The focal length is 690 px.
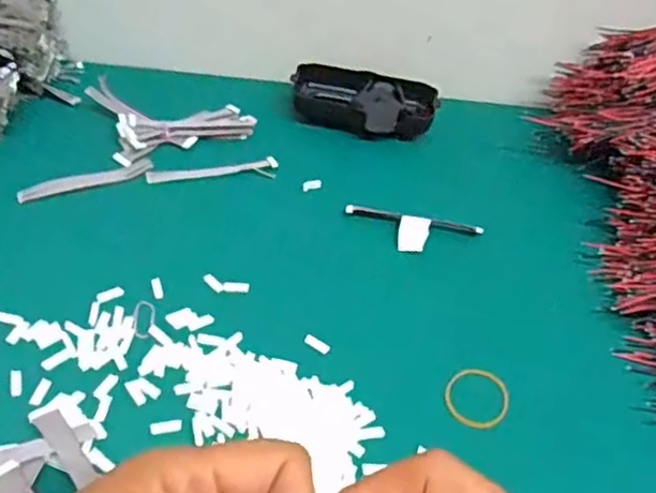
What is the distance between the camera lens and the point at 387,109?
0.512m

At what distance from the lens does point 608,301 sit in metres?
0.420

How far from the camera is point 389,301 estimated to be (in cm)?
40.3

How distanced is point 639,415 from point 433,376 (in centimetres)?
10.8

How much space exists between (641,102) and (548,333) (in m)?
0.205

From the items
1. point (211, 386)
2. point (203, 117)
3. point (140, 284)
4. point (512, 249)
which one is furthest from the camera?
point (203, 117)

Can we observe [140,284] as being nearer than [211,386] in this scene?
No

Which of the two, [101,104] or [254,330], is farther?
[101,104]

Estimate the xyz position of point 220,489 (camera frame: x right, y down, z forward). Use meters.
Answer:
(-0.032, 0.072, 0.206)

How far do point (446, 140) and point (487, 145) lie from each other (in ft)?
0.100

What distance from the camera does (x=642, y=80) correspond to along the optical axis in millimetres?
494

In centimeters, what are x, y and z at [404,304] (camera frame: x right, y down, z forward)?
(4.5, 3.4, 40.2)

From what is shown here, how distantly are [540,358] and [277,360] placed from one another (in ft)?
0.484

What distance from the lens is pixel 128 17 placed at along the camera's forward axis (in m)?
0.576

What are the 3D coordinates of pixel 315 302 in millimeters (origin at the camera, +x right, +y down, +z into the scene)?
(-7, 32, 395)

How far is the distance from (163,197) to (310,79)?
0.159 m

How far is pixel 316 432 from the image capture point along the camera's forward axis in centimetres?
33.2

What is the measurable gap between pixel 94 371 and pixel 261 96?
0.282 meters

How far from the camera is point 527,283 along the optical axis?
1.402 ft

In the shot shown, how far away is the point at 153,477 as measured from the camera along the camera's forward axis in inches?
7.86

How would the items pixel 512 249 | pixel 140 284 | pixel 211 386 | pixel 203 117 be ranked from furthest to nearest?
pixel 203 117
pixel 512 249
pixel 140 284
pixel 211 386

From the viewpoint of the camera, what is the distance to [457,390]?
0.361m

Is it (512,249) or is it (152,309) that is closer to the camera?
(152,309)
